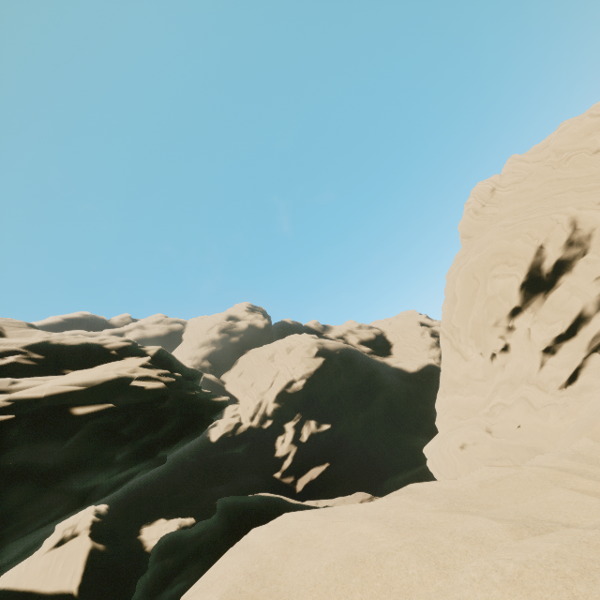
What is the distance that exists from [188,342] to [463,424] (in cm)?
6409

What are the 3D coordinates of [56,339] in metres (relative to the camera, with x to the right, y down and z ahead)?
(-12.24, 2.00, 15.09)

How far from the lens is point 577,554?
4.40 feet

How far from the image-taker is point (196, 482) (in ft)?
151

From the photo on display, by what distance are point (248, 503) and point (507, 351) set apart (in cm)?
2680

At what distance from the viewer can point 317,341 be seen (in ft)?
231

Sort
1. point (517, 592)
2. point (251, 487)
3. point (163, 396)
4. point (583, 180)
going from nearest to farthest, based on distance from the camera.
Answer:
1. point (517, 592)
2. point (163, 396)
3. point (583, 180)
4. point (251, 487)

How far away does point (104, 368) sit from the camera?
12.7m

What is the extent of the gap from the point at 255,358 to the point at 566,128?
63647mm

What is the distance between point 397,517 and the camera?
7.29 ft

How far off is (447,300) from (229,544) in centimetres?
3230

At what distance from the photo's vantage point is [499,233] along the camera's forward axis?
31.2m

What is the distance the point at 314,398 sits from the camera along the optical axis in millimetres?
58062

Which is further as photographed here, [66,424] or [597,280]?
[597,280]

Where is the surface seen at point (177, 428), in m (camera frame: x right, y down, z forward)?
(-4.55, 4.79, 11.16)

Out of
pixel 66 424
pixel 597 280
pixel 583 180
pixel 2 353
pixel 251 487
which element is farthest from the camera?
pixel 251 487

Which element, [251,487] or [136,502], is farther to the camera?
[251,487]

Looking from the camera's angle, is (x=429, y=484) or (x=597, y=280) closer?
(x=429, y=484)

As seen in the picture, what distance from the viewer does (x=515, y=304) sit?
2742 centimetres

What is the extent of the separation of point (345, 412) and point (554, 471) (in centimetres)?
6005

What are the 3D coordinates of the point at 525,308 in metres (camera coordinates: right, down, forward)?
(20.49, 0.81, 27.27)

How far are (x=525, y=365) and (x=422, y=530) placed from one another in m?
32.5

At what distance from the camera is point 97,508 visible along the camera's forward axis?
34906 millimetres
